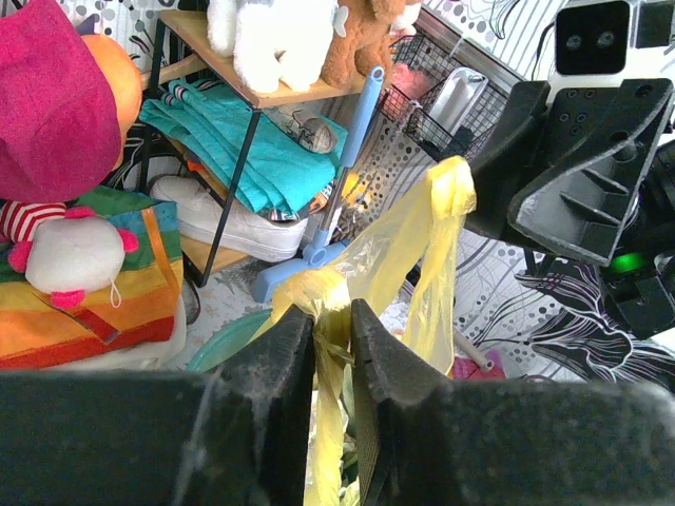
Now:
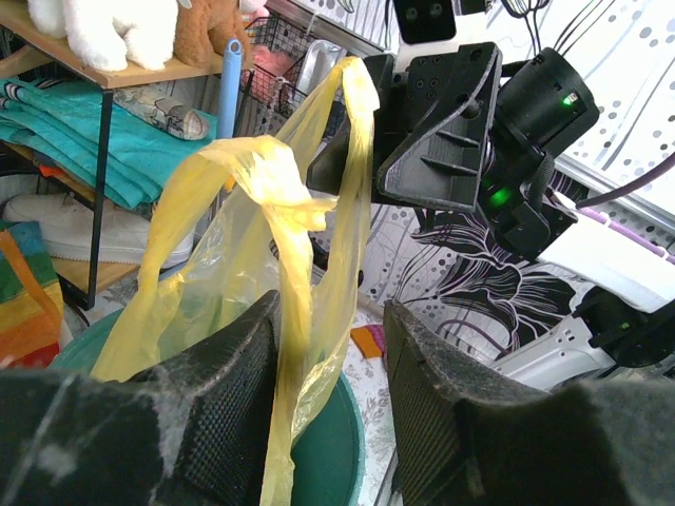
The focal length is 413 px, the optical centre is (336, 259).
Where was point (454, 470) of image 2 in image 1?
on the gripper
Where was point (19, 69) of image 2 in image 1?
[187, 71]
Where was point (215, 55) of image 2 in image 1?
[357, 75]
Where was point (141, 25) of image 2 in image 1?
[298, 50]
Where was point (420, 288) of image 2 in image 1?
[512, 330]
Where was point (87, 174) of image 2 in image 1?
[223, 175]
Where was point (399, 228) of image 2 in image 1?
[503, 265]
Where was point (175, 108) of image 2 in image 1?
[310, 120]
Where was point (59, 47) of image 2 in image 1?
[224, 65]
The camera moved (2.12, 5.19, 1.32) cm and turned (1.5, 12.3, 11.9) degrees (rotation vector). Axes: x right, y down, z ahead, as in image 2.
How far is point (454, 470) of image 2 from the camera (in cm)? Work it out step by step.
Match in image 1: it moves with the camera, so can't triangulate
Estimated depth ≈ 6.5 cm
